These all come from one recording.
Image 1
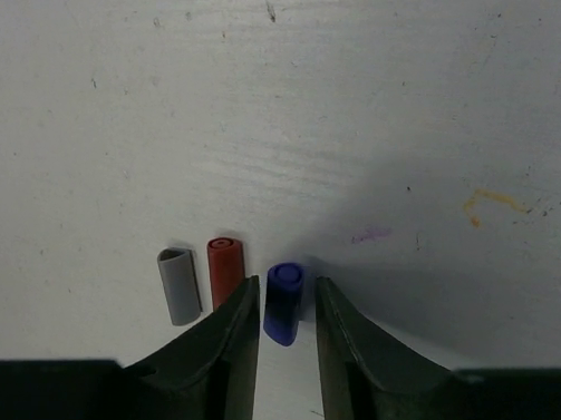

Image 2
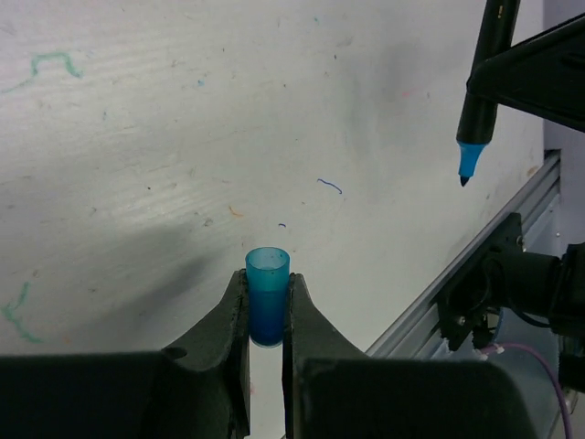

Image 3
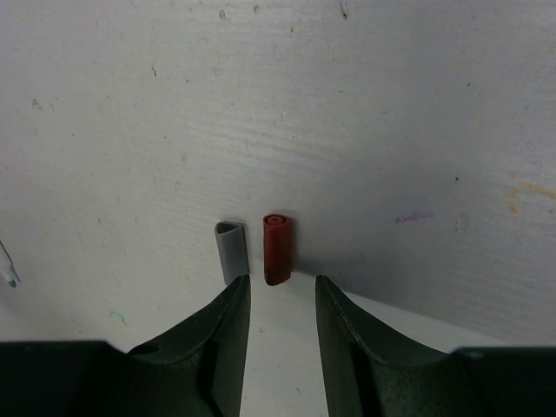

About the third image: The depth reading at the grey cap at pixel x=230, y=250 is 6.2 in.
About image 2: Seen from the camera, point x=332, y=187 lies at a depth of 9.0 in.
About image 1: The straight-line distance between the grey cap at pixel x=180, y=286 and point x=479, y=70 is 5.1 in.
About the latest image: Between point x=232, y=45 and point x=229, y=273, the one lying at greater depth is point x=229, y=273.
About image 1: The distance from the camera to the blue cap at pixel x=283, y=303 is 5.7 in.
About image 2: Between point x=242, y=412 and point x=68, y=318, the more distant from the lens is point x=68, y=318.
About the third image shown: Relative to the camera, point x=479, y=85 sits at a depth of 3.9 in.
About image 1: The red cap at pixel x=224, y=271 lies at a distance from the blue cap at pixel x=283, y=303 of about 1.0 in.
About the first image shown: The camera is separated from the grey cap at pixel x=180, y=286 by 6.8 in.
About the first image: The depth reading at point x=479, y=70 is 4.2 in.
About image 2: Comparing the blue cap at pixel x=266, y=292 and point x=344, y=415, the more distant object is the blue cap at pixel x=266, y=292.
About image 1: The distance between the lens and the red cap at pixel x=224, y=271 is 6.2 in.
